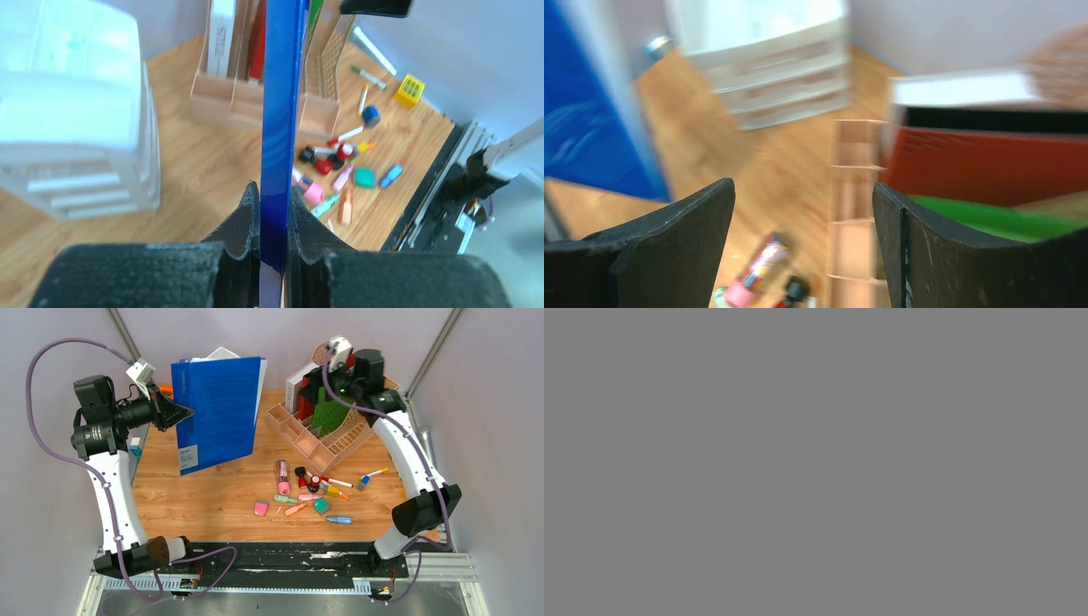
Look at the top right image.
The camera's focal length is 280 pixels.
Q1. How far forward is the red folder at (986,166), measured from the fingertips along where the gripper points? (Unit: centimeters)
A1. Around 5.4 cm

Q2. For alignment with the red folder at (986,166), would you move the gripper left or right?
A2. Right

